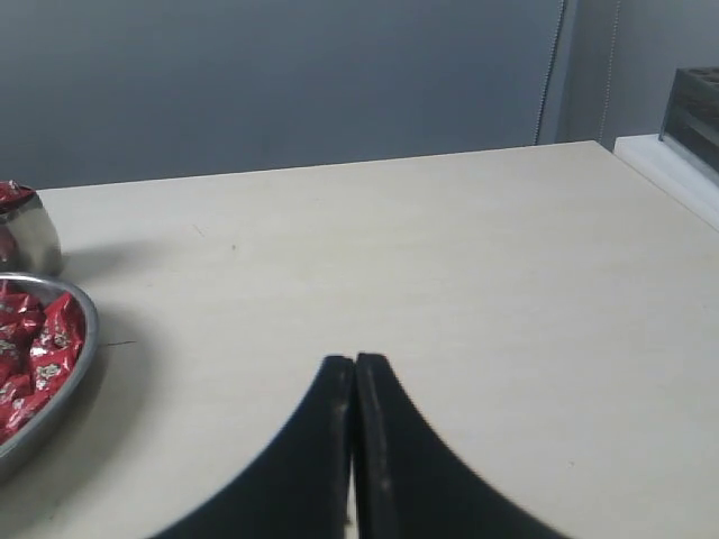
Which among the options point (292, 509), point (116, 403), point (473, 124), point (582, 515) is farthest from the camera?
point (473, 124)

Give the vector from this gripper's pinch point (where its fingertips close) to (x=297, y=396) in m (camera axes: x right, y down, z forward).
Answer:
(-0.040, 0.068, 0.249)

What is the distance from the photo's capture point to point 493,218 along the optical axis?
553mm

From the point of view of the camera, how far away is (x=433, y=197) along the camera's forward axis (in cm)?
59.8

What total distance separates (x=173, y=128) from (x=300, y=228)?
48.1cm

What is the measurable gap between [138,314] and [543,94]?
0.791 metres

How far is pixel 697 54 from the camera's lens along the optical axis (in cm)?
74.8

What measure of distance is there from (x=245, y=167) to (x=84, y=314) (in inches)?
24.04

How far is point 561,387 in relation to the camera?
0.364m

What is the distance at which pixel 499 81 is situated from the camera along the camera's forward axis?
3.123ft

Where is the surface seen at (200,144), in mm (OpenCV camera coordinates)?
(-267, -174, 946)

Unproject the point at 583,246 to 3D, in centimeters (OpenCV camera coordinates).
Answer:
(20.4, 0.0, 50.2)

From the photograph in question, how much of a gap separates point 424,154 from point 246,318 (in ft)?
2.104

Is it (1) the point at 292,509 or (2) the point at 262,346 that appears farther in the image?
(2) the point at 262,346

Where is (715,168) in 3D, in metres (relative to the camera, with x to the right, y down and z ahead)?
(0.365, -0.079, 0.571)

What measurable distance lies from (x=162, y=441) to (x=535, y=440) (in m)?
0.226

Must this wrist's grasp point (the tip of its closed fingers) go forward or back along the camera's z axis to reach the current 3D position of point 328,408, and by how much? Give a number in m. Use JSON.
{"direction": "back", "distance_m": 0.029}

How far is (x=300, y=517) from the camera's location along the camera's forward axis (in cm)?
6.2

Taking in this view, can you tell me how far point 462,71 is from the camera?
0.935 meters

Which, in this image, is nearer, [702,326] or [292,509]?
[292,509]

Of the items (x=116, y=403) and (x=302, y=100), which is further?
(x=302, y=100)

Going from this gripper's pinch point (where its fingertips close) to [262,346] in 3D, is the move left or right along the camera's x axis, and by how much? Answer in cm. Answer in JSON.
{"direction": "left", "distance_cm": 7.0}

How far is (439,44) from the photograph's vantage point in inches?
35.74

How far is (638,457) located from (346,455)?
0.988ft

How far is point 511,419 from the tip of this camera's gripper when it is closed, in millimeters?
256

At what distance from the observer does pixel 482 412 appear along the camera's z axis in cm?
35.0

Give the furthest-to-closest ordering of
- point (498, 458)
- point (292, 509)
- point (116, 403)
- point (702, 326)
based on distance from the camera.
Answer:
point (702, 326)
point (116, 403)
point (498, 458)
point (292, 509)
